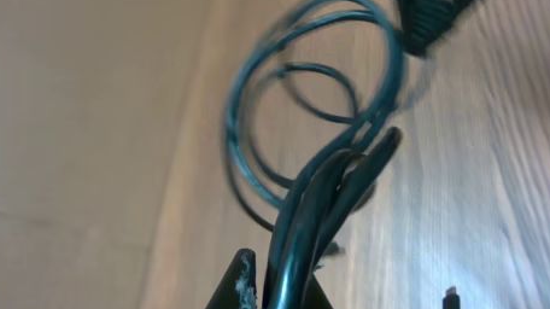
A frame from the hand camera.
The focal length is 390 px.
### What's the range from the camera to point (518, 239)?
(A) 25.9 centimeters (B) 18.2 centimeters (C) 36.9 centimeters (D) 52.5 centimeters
(C)

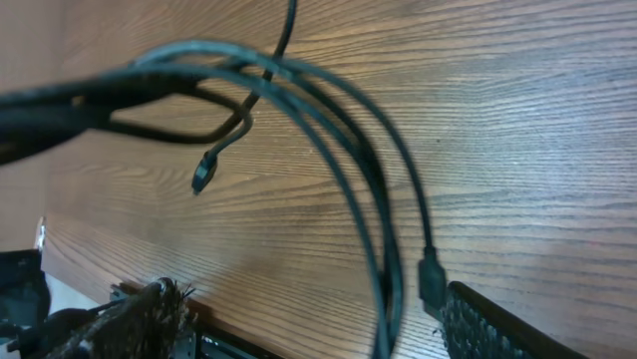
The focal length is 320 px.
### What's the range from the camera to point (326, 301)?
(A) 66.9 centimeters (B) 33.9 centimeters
(B)

